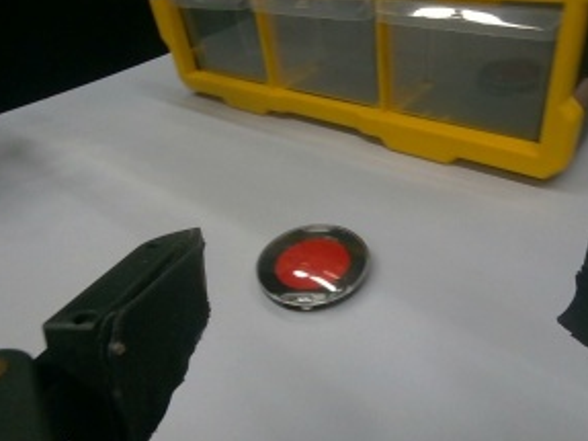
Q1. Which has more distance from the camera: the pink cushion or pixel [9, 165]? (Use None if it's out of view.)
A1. None

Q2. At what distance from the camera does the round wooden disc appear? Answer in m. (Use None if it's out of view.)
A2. None

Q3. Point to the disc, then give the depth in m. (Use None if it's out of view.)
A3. [312, 265], 0.237 meters

